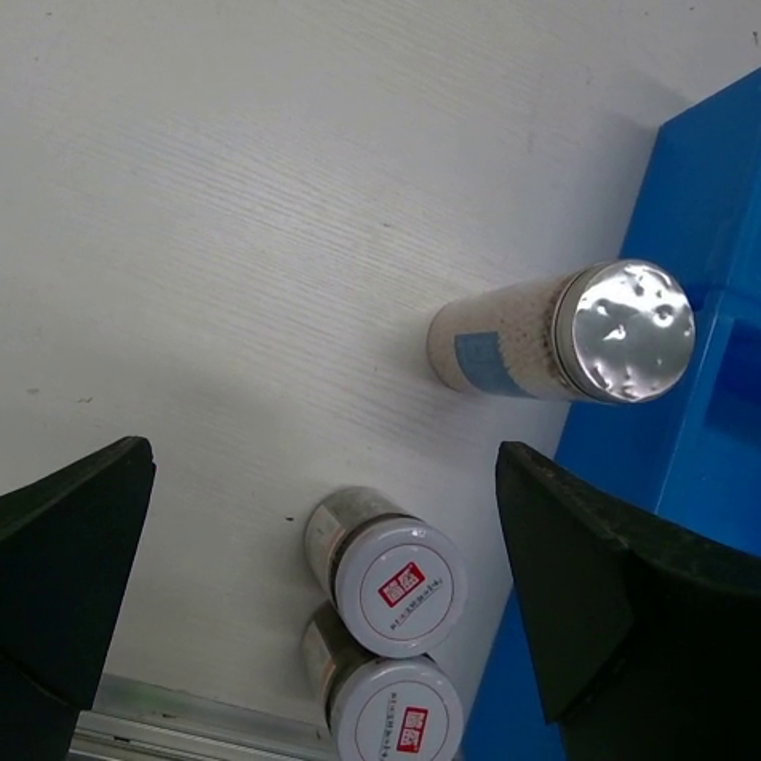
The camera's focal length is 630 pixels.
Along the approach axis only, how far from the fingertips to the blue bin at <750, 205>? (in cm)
17.9 cm
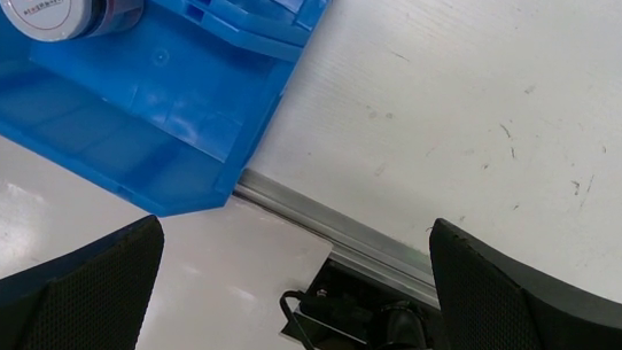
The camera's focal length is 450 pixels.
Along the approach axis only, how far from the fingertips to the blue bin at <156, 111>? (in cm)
22.6 cm
